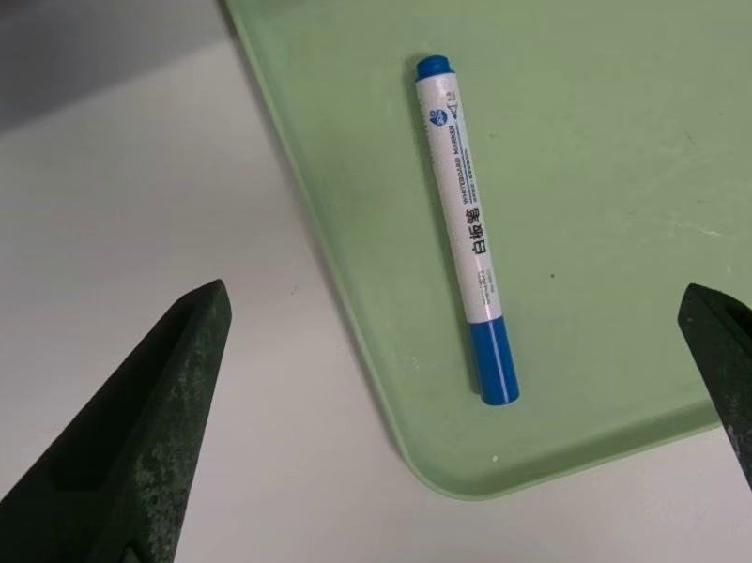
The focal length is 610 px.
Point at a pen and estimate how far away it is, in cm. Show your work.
Location: (468, 226)
Endpoints: (430, 56), (500, 404)
Apparent size = √((500 - 430)² + (404 - 56)²) = 355 px
True size ≈ 14.4 cm
Depth = focal length × true size / apparent size = 610 × 14.4 / 355 = 24.7 cm
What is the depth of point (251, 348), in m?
0.28
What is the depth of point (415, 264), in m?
0.26
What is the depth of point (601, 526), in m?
0.29
